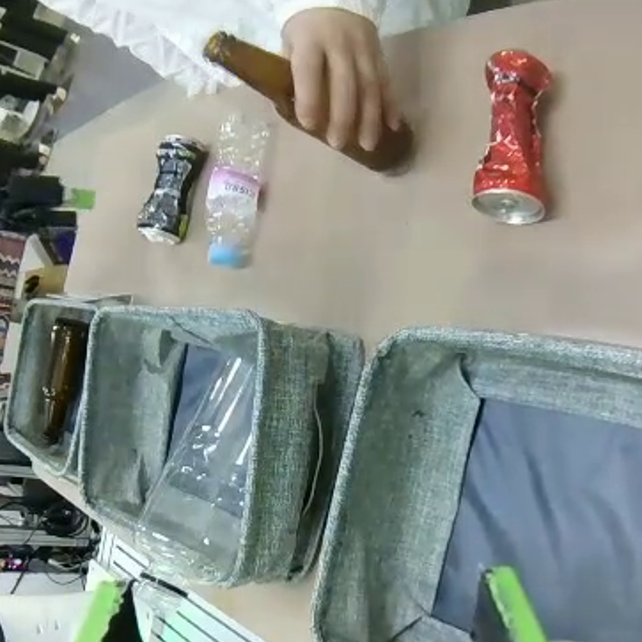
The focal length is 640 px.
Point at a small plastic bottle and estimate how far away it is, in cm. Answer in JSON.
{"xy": [242, 148], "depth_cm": 68.1}
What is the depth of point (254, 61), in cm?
44.5
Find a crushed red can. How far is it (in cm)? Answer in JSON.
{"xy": [509, 192], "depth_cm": 39.7}
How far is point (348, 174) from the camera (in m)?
0.577
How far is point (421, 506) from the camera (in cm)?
44.8
